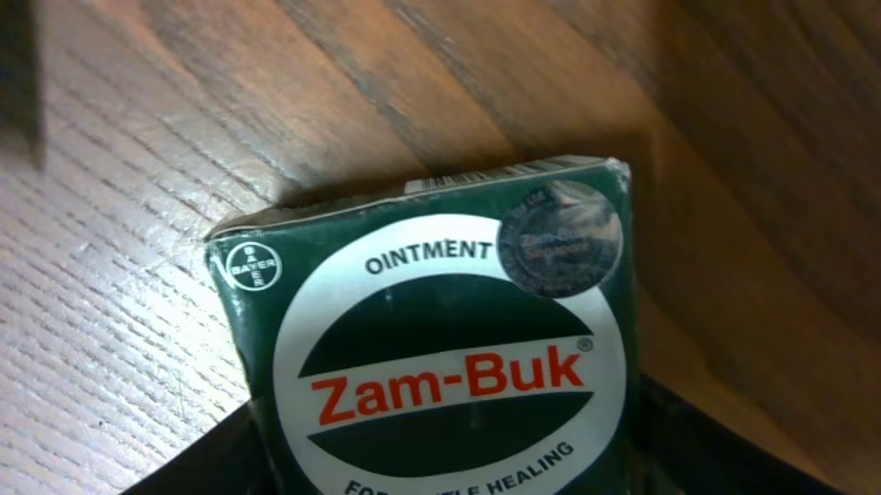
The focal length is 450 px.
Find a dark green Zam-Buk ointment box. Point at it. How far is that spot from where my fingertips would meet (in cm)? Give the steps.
Where the fingertips would meet: pixel (435, 409), depth ≈ 9.5 cm
Dark green Zam-Buk ointment box: pixel (430, 303), depth ≈ 6.7 cm
Ahead = object depth - fingertip depth = 6.7 - 9.5 = -2.8 cm
Right of the fingertips ≈ -0.1 cm
Down from the fingertips ≈ -2.6 cm
Distance = sqrt(ahead^2 + right^2 + down^2) = sqrt((-2.8)^2 + (-0.1)^2 + (-2.6)^2) = 3.8 cm
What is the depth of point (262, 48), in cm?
8.0
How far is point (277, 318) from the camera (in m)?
0.07
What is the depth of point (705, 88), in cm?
8.2
